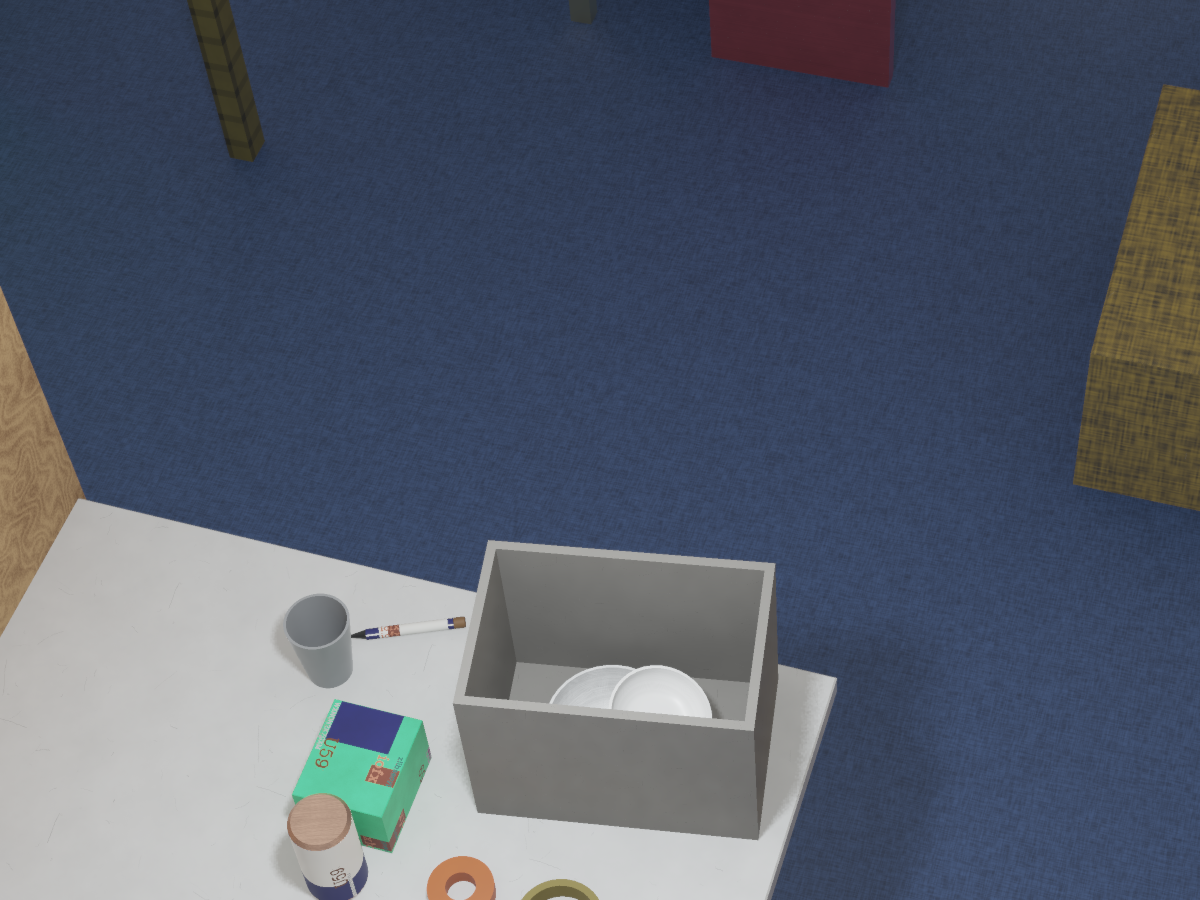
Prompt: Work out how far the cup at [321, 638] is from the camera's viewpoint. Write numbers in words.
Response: two hundred sixty-nine centimetres

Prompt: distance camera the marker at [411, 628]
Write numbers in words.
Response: two hundred seventy centimetres

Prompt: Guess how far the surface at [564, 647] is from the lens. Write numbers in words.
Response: two hundred sixty-four centimetres

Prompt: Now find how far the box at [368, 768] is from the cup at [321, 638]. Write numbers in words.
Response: twenty-two centimetres

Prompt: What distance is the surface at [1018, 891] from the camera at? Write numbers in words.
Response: three hundred fifteen centimetres

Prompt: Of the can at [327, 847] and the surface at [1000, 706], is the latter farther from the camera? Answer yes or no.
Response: yes

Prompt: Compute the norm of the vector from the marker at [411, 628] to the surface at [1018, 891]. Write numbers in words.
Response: ninety-six centimetres

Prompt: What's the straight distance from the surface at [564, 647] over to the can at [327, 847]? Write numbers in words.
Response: thirty-seven centimetres

